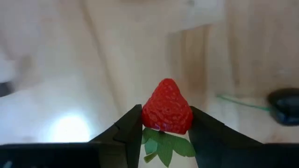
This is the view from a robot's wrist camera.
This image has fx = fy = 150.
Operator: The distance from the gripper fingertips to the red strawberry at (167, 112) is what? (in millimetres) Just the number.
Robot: 23
